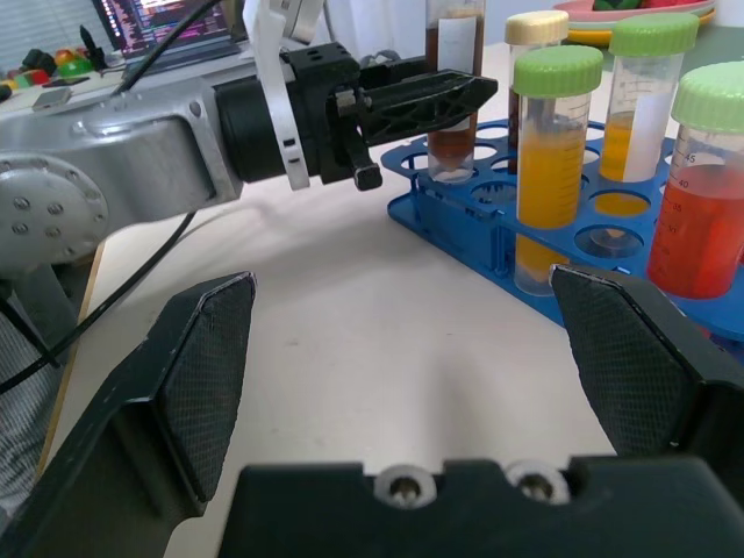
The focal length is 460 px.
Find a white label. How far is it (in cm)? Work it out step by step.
Location: (652, 109)
Opposite edges: (637, 181), (657, 93)
Apparent size = √((657 - 637)² + (181 - 93)²) = 90 px
Real size ≈ 4.3 cm
Distance = focal length × real size / apparent size = 460 × 4.3 / 90 = 22.0 cm
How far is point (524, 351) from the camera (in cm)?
20.9
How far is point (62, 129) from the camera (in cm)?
19.5
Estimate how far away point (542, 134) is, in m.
0.193
